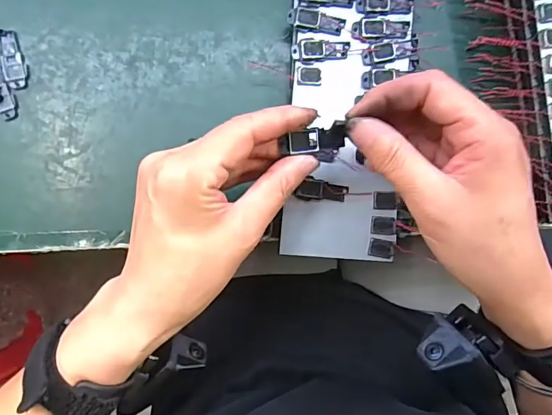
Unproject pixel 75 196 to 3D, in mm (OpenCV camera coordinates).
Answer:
(-141, -8, 303)

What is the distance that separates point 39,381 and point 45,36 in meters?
0.225

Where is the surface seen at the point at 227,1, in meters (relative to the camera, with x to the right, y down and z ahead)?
(-0.035, -0.148, 0.309)

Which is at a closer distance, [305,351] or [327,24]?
[327,24]

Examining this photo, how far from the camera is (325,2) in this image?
0.295 metres

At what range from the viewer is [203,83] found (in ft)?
1.014

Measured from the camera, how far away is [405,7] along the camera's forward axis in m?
0.302

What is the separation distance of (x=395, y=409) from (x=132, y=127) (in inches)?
10.08

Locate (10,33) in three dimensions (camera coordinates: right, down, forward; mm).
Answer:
(-182, -119, 294)

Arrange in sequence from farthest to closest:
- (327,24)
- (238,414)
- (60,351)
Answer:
(327,24), (238,414), (60,351)

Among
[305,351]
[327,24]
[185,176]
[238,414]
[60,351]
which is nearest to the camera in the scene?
[185,176]

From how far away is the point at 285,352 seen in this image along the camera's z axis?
40.6 cm

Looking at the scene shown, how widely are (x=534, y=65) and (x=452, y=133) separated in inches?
5.23

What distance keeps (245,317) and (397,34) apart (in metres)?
0.288

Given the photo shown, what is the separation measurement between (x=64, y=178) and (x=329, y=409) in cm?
23.6

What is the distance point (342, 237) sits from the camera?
30.4cm

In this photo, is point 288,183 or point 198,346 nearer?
point 288,183

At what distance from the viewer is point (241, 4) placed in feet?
1.016

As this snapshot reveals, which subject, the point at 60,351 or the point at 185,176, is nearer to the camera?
the point at 185,176

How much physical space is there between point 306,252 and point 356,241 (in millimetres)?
36

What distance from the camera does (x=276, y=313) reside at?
43.7cm

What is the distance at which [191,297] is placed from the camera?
217 millimetres

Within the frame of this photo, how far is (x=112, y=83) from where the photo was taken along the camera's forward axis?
0.994ft
